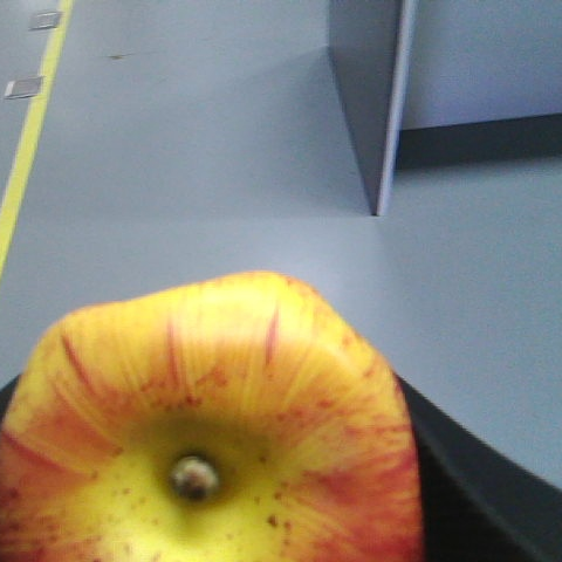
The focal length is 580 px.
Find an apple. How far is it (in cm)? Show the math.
Location: (211, 420)
Edges: (5, 416), (408, 416)
Apparent size = 408 - 5 = 403 px
Physical size ≈ 6.4 cm
Distance = focal length × physical size / apparent size = 580 × 6.4 / 403 = 9.2 cm
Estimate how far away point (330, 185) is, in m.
1.551
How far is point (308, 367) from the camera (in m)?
0.087
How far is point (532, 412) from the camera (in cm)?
110.2
